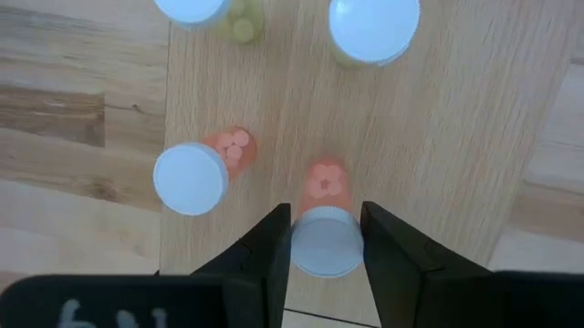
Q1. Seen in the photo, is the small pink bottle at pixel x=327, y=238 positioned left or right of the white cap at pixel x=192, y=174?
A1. right

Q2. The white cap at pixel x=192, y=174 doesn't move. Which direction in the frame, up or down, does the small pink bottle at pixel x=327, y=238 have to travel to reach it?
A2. up

